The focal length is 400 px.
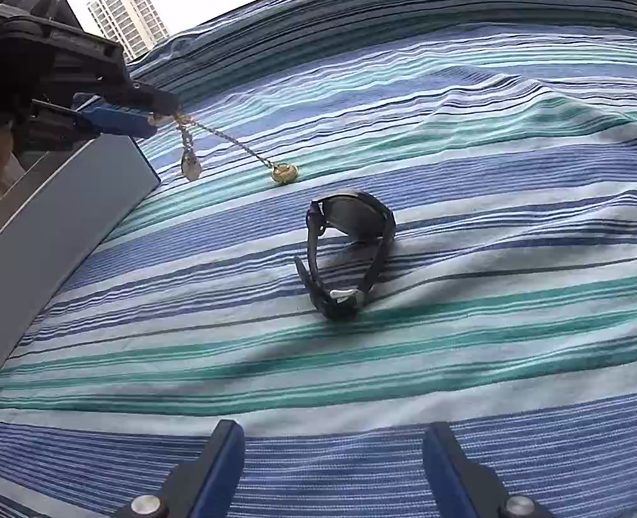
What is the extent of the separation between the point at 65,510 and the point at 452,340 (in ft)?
0.837

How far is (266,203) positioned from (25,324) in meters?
0.302

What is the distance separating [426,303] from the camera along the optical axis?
7.76 inches

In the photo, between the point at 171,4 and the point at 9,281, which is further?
the point at 171,4

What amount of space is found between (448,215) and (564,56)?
1.187 ft

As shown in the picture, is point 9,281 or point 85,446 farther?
point 9,281

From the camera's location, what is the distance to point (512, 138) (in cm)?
27.7

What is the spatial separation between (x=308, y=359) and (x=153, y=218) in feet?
0.894

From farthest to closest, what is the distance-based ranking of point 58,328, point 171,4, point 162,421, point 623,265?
point 171,4 > point 58,328 > point 162,421 > point 623,265

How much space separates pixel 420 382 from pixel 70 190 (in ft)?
1.307

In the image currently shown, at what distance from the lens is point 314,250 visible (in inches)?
9.12

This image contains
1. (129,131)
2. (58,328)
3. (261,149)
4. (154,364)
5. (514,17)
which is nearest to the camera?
(154,364)

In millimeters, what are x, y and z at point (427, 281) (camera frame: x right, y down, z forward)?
(58, 11, 206)

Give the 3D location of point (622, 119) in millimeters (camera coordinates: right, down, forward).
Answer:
(245, -128, 240)

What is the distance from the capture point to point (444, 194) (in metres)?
0.254

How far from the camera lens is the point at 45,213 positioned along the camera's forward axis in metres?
0.349

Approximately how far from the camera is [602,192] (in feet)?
0.688

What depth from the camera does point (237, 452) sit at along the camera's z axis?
103 millimetres

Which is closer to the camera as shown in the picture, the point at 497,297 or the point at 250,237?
the point at 497,297

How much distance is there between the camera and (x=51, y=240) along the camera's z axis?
35.9 centimetres

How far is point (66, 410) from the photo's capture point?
0.779 feet

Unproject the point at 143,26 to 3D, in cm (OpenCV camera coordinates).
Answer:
(-142.0, -196.9, 261.0)

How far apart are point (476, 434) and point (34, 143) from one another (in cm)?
33.4
